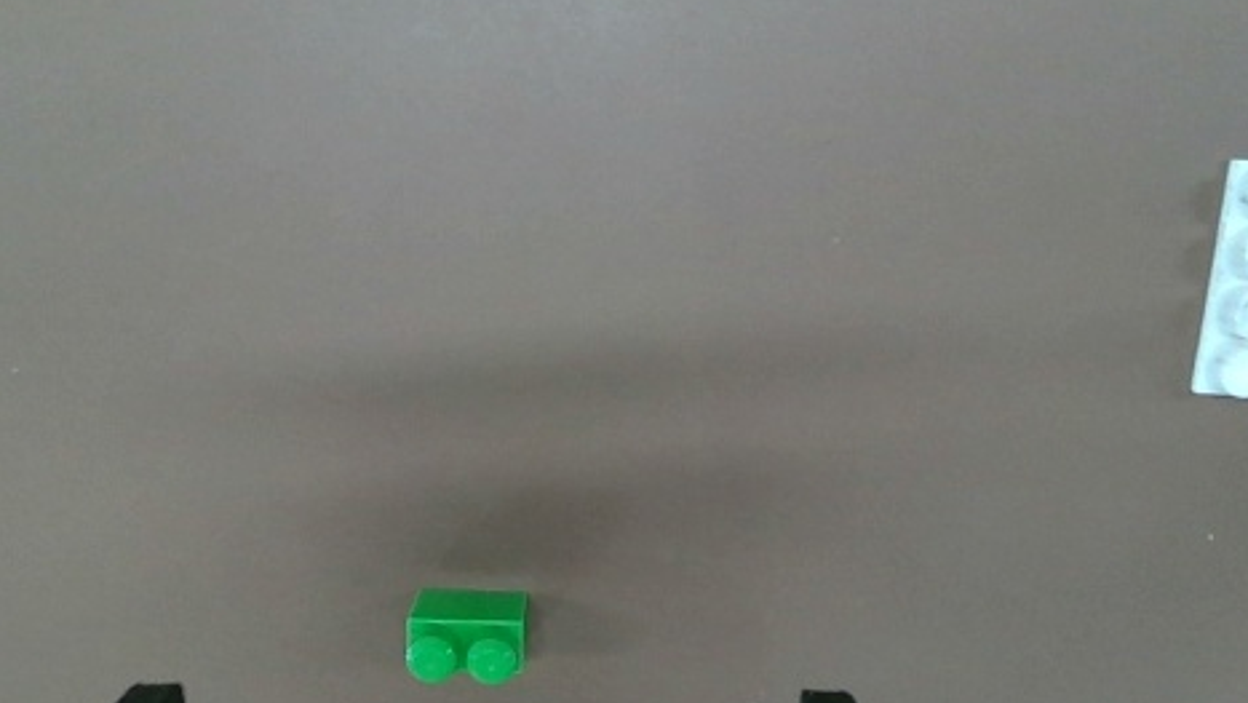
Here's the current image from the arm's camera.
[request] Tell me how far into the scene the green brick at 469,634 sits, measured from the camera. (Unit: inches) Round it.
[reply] 22 in
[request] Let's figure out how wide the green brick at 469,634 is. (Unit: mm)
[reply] 64 mm
